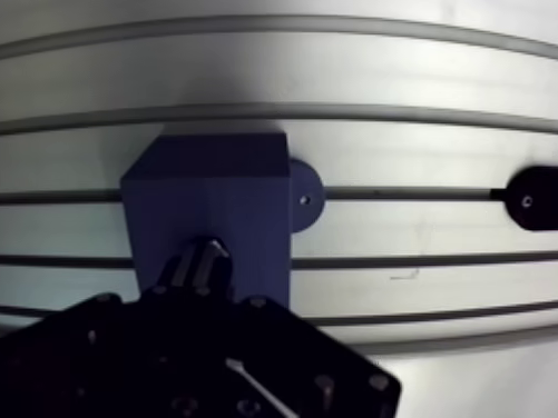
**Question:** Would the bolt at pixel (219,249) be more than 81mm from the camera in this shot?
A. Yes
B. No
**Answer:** A

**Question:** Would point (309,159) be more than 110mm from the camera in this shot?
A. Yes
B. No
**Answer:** A

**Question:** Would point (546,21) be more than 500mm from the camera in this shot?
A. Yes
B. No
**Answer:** B

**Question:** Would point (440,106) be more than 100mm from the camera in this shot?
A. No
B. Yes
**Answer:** B

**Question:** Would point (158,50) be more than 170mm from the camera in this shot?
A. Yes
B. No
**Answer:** A

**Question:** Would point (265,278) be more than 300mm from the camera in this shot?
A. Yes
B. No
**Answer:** B

